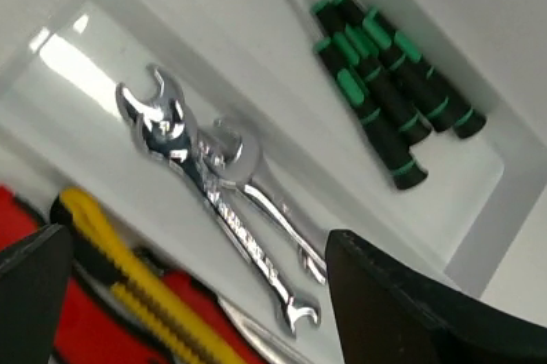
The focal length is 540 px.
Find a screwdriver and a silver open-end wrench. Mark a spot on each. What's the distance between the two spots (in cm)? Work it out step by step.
Screwdriver: at (339, 59), depth ~ 29.7 cm
Silver open-end wrench: at (232, 152), depth ~ 28.5 cm
Offset across the image ~ 7.9 cm
Depth offset = 29.7 - 28.5 = 1.2 cm
Straight-line distance = sqrt(offset across the image**2 + depth offset**2) = sqrt(7.9**2 + 1.2**2) = 8.0 cm
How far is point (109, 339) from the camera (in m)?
0.24
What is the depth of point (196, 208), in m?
0.28
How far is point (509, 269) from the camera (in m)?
0.35
